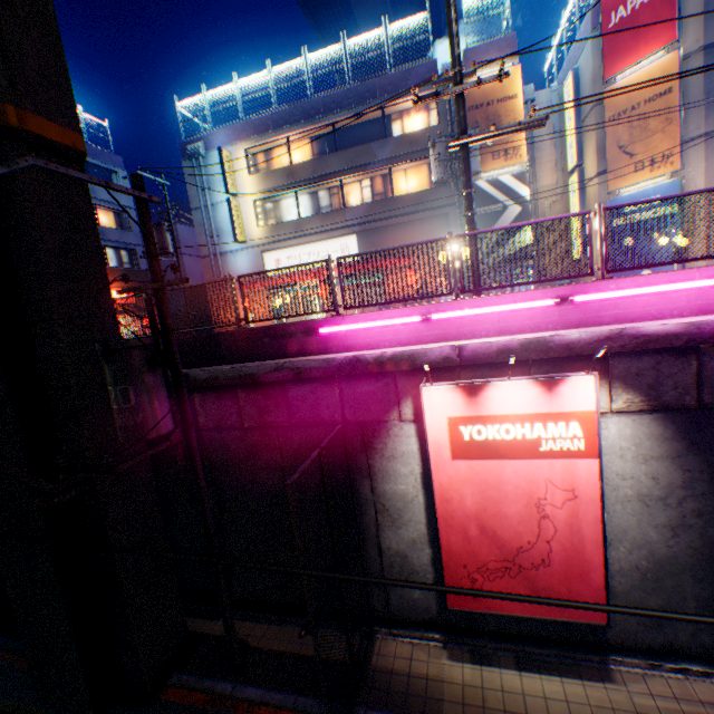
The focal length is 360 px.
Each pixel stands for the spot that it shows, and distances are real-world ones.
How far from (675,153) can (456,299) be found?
14.4 metres

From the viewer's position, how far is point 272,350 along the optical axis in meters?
8.02

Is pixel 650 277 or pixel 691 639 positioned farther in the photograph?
pixel 691 639

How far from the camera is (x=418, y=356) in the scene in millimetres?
6625

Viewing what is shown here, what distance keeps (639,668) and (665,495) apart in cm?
335

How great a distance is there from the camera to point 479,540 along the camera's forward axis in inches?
252

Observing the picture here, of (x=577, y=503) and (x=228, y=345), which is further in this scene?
(x=228, y=345)

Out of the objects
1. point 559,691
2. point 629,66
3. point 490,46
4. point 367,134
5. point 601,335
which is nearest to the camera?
point 601,335

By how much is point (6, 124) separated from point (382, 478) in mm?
8961

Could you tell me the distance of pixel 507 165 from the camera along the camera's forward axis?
17.5 m

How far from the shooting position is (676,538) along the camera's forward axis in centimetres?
616

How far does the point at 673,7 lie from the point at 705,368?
1664 centimetres

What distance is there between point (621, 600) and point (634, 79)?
19.1 meters

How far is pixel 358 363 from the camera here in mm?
6965

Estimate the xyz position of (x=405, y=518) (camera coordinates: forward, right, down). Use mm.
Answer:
(7496, 1019, 3385)

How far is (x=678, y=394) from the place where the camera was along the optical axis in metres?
5.76

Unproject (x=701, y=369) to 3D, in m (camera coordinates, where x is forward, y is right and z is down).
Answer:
(5.62, 5.42, 0.20)

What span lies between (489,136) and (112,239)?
2976 centimetres

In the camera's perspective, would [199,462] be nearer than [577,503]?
No

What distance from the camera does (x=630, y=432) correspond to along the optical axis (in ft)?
19.9

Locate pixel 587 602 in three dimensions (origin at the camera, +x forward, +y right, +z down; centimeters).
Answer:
(192, 124, 132)

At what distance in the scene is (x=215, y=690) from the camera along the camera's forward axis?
23.6 feet

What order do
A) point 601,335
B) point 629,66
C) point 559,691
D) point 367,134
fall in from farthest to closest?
1. point 367,134
2. point 629,66
3. point 559,691
4. point 601,335
